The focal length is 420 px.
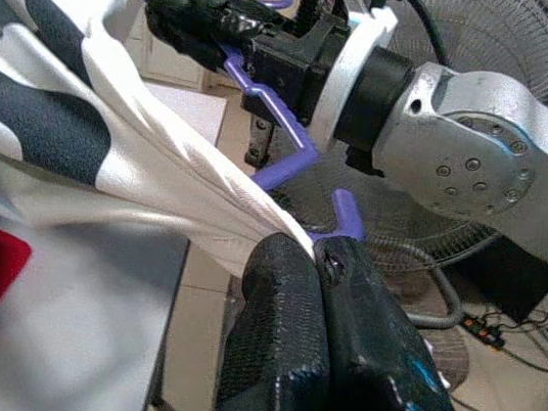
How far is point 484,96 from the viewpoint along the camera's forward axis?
16.7cm

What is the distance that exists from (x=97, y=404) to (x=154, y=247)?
0.361ft

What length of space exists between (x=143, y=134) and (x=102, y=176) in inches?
0.75

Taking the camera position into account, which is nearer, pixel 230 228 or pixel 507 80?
pixel 230 228

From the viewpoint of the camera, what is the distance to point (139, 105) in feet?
0.40

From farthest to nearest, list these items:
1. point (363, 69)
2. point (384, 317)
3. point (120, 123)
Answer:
point (363, 69) → point (120, 123) → point (384, 317)

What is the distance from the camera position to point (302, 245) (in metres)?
0.09

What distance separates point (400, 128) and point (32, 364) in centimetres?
20.7

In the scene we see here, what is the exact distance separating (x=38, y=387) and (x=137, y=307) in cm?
6.3

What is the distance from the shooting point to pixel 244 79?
189 mm

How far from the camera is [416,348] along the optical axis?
63mm

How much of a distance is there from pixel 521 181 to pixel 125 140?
0.15 metres

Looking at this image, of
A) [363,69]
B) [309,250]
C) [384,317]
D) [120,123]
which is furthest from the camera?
[363,69]

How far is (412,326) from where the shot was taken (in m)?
0.07

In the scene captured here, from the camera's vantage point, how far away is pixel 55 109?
0.433ft

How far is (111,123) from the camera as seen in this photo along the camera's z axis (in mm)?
128

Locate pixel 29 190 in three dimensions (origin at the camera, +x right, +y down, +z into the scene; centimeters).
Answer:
(-8.9, -0.5, 15.0)

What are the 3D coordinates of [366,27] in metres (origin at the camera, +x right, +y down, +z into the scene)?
(0.040, -0.076, 0.179)

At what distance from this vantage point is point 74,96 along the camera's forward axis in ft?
0.44

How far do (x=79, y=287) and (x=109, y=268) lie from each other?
0.02m

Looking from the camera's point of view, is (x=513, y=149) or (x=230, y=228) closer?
(x=230, y=228)

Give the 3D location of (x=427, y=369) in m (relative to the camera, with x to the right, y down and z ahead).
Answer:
(0.023, 0.024, 0.060)

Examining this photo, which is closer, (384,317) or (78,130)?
(384,317)
